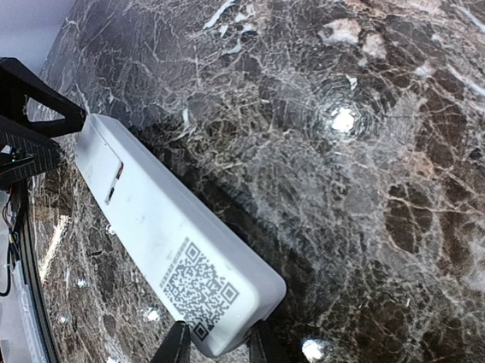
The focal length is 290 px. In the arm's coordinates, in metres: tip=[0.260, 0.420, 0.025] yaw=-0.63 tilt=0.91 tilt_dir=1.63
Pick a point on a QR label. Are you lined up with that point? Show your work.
QR label: pixel (198, 291)
Spot straight below the gripper: (221, 333)
Offset right in the picture ~ -0.003 m
Offset up in the picture ~ 0.016 m
Picture right, in the arm's axes = (cos(yaw), sin(yaw)) = (cos(-0.63), sin(-0.63)) = (0.808, -0.589)
Picture up, in the arm's axes = (-sin(yaw), cos(yaw)) = (0.589, 0.808)
Move = offset right * picture right + offset up * picture up = -0.003 * (0.808, -0.589) + 0.016 * (0.589, 0.808) = (0.007, 0.015) m
Goal = tip + move = (0.260, 0.420) + (0.007, 0.015) = (0.267, 0.435) m
Length of the move = sqrt(0.007**2 + 0.015**2) = 0.017 m
Lined up (within 0.02 m)? 0.017 < 0.02, so yes
